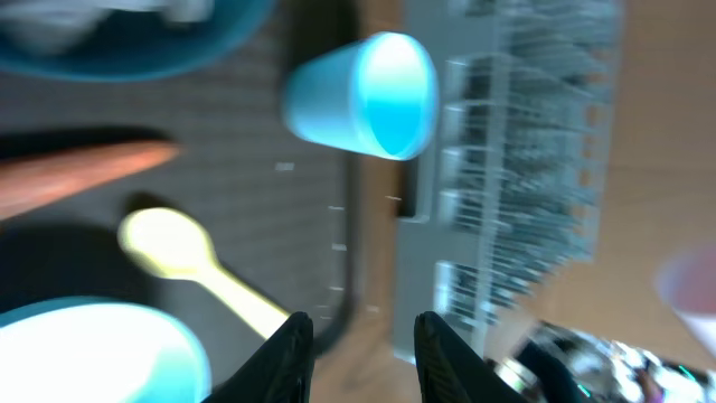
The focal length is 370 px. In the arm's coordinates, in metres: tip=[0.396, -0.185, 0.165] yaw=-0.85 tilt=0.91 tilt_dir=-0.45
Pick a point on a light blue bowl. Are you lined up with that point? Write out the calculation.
Light blue bowl: pixel (135, 50)
Going straight down, the gripper lands at: (138, 235)
Gap right in the picture ≈ -0.002 m
Gap up in the picture ≈ 0.092 m
Picture right, in the arm's axes = (cos(yaw), sin(yaw)) = (cos(-0.85), sin(-0.85)) = (0.660, -0.751)
Picture up, in the arm's axes = (-sin(yaw), cos(yaw)) = (0.751, 0.660)
Move = gap right × picture right + gap up × picture up = -0.002 × (0.660, -0.751) + 0.092 × (0.751, 0.660) = (0.068, 0.062) m
Goal = tip + move = (0.396, -0.185) + (0.068, 0.062) = (0.464, -0.123) m
Distance to move = √(0.068² + 0.062²) = 0.092 m
Lined up (within 0.02 m)? 0.092 ≥ 0.02, so no
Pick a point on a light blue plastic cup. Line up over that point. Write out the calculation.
Light blue plastic cup: pixel (347, 123)
Going straight down, the gripper lands at: (138, 235)
Gap right in the picture ≈ 0.093 m
Gap up in the picture ≈ 0.062 m
Picture right, in the arm's axes = (cos(yaw), sin(yaw)) = (cos(-0.85), sin(-0.85)) = (0.660, -0.751)
Picture up, in the arm's axes = (-sin(yaw), cos(yaw)) = (0.751, 0.660)
Move = gap right × picture right + gap up × picture up = 0.093 × (0.660, -0.751) + 0.062 × (0.751, 0.660) = (0.108, -0.029) m
Goal = tip + move = (0.396, -0.185) + (0.108, -0.029) = (0.504, -0.214) m
Distance to move = √(0.108² + (-0.029)²) = 0.112 m
Already lined up (within 0.02 m)? 0.112 ≥ 0.02, so no
